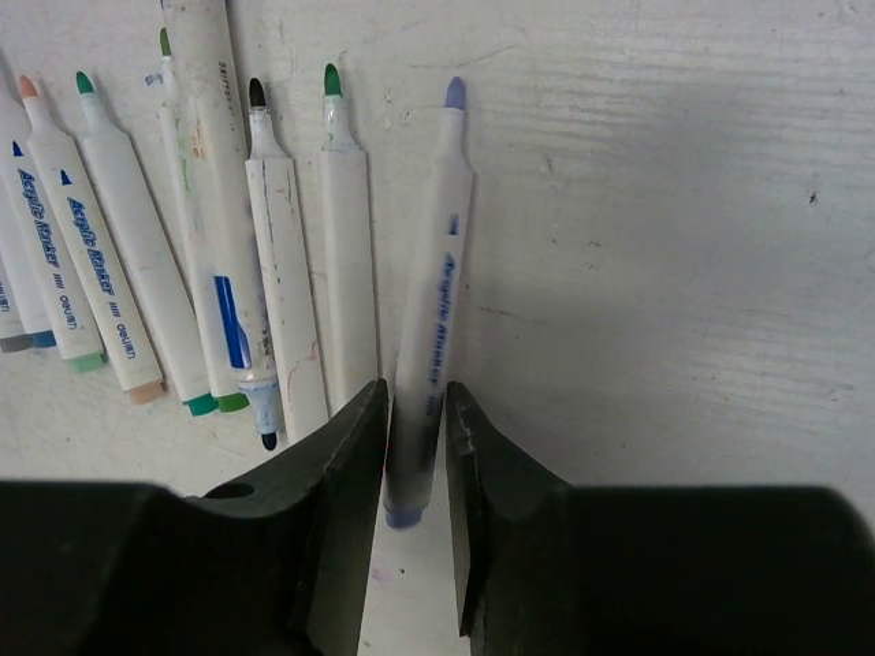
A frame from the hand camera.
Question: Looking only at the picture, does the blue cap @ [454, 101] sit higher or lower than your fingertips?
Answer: Higher

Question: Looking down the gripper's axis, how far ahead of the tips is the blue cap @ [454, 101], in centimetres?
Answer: About 4.2 centimetres

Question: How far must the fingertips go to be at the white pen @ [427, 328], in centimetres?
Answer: About 3.1 centimetres

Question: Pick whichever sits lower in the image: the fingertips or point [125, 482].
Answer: Point [125, 482]

